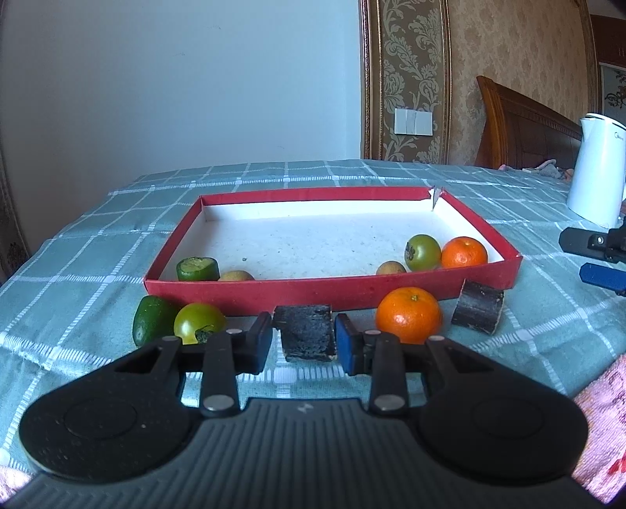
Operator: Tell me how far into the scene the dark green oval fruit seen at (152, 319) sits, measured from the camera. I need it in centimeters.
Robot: Approx. 16 cm.
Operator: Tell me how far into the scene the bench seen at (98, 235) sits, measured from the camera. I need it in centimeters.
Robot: Approx. 33 cm.
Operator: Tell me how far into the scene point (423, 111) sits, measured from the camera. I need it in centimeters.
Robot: Approx. 89 cm.
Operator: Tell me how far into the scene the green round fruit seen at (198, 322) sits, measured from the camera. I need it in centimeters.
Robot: Approx. 16 cm.
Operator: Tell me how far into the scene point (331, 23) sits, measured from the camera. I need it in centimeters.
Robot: Approx. 71 cm.
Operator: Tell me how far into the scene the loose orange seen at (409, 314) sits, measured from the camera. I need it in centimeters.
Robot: Approx. 16 cm.
